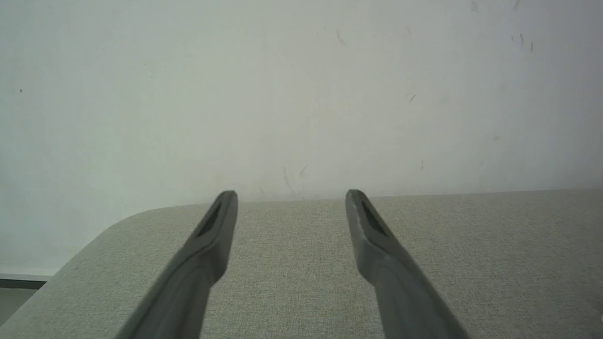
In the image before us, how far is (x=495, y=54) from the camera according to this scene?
16.87 inches

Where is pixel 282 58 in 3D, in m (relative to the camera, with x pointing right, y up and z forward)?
(-0.031, 0.186, 0.464)

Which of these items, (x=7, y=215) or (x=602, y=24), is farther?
(x=7, y=215)

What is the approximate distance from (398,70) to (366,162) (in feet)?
0.56

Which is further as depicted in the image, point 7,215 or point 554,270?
point 7,215

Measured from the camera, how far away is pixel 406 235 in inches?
12.49

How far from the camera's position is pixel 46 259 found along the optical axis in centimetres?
75.3

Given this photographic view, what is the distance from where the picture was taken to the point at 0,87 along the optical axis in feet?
1.74

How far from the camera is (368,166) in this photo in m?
0.53

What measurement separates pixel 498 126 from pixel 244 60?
1.490 ft

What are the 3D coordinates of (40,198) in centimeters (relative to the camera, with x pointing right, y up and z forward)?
(-63.5, -7.0, 64.9)

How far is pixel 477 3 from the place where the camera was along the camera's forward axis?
15.80 inches

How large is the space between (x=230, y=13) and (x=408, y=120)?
13.62 inches

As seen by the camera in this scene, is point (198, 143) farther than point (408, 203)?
Yes

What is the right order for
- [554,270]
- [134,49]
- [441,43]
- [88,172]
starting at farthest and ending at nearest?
1. [88,172]
2. [134,49]
3. [441,43]
4. [554,270]

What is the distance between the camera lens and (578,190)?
37.5 cm

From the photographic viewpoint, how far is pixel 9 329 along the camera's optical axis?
0.871ft

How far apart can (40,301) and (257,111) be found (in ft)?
1.31

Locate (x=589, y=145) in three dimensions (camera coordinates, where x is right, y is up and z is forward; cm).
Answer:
(51.6, 4.4, 46.7)

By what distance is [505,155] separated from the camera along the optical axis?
1.618 ft

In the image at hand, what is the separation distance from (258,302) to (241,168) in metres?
0.35

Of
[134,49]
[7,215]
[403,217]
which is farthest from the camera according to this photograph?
[7,215]

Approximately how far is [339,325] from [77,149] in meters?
0.65
